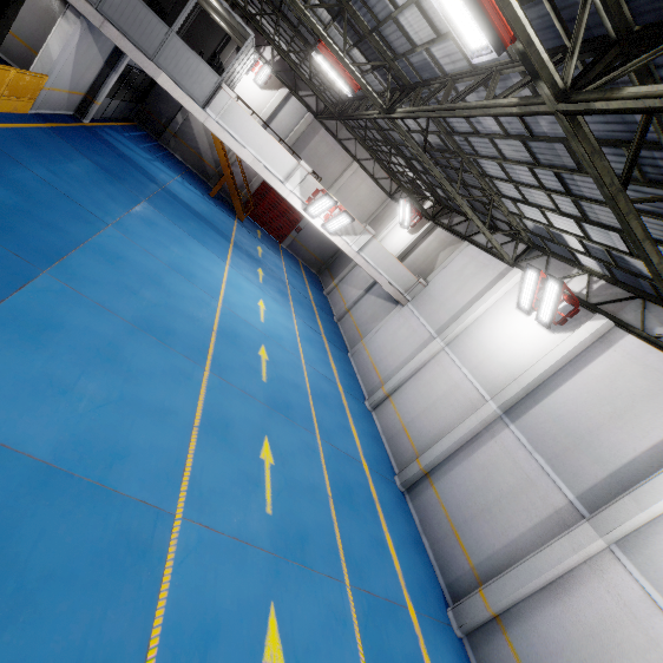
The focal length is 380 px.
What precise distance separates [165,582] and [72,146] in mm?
14744

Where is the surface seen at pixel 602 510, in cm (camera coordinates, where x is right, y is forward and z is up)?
(584, 865, -385)

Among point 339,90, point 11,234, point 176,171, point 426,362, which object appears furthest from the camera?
point 176,171

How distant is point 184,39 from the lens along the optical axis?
2118cm

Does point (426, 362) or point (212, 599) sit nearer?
point (212, 599)

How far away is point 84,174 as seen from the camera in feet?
40.0

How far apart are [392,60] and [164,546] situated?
12.9 meters

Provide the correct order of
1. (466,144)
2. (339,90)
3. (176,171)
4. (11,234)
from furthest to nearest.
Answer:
1. (176,171)
2. (339,90)
3. (466,144)
4. (11,234)

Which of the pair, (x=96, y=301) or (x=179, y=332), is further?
(x=179, y=332)

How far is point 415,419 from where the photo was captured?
46.5ft

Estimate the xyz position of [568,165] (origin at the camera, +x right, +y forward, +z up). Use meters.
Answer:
(5.23, 8.48, 3.70)

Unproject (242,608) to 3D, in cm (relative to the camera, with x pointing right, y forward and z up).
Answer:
(-135, 577, -411)

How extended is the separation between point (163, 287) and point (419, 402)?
983 centimetres

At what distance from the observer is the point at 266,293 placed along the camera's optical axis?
1728 cm

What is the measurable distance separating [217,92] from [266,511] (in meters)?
13.5

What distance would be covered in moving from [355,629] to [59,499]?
18.3 feet

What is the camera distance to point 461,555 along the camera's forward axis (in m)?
10.4

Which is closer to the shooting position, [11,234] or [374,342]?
[11,234]

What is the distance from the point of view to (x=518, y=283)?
46.7ft

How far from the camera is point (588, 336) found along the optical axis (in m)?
11.0

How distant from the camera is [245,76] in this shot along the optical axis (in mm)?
22633

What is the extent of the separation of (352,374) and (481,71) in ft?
42.1

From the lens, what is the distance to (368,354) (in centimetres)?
1861
